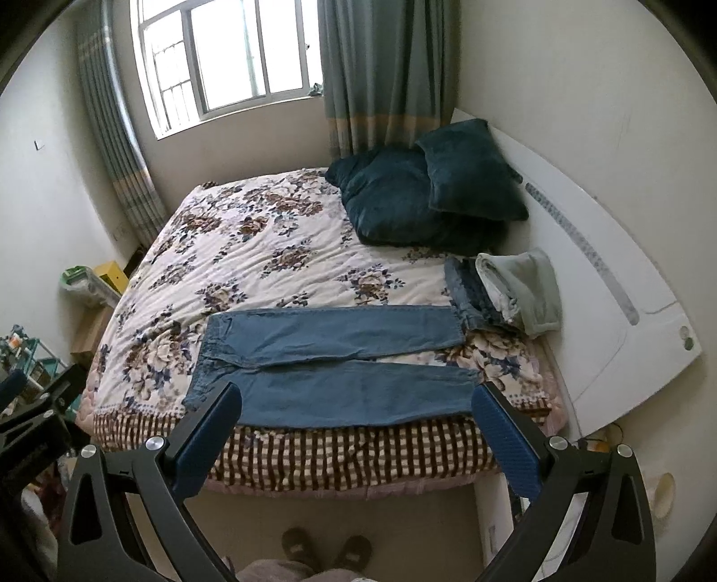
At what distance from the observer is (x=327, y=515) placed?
0.828 metres

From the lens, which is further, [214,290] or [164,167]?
[164,167]

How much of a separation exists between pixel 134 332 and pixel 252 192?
1.040 metres

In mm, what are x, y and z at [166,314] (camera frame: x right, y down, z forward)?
(-733, 44, 901)

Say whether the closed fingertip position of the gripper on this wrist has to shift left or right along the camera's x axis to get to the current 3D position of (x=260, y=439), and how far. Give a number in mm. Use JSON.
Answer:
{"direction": "left", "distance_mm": 244}

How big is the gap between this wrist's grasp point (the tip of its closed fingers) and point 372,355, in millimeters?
663

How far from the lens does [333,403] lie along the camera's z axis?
0.691m

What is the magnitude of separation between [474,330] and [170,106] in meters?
2.588

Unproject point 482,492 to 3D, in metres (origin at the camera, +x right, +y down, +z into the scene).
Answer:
(0.477, 0.710, 0.785)

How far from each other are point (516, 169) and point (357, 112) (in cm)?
107.0

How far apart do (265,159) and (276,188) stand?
1.676ft

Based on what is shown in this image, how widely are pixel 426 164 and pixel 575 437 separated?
1200 mm

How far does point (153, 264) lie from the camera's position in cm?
113.0

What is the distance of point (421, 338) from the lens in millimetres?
811

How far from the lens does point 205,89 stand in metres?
1.372

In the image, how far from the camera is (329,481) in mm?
558

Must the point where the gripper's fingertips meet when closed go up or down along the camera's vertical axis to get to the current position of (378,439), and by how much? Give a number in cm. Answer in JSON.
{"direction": "down", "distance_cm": 29.6}

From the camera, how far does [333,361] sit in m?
0.772

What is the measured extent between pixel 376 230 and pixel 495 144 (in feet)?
2.407

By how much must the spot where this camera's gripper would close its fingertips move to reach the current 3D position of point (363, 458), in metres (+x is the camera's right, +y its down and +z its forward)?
(0.017, 0.333, 0.462)

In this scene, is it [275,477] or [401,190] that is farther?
[401,190]

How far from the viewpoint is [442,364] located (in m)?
0.752

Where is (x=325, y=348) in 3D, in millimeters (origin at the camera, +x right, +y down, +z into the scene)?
(-87, 131, 795)

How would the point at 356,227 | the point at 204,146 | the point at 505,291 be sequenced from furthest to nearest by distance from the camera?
1. the point at 204,146
2. the point at 356,227
3. the point at 505,291

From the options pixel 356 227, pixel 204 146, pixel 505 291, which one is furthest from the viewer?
pixel 204 146

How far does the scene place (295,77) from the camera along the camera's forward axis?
1424 millimetres
